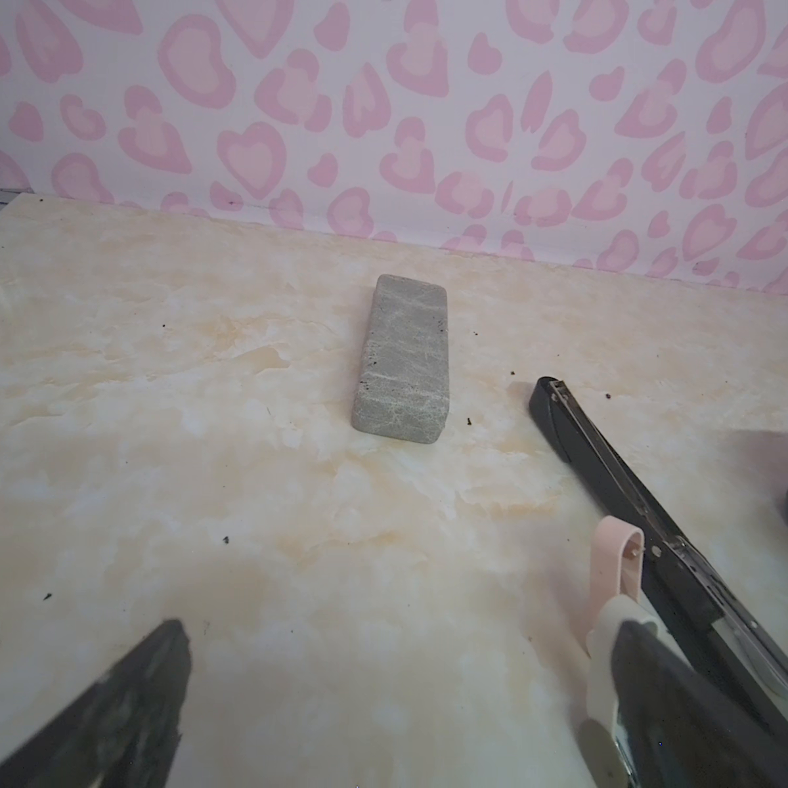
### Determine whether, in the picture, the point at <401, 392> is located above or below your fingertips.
The point at <401, 392> appears above the fingertips in the picture.

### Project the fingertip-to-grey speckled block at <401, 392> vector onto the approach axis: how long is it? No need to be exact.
About 21 cm, forward only.

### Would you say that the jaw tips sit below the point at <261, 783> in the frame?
No.

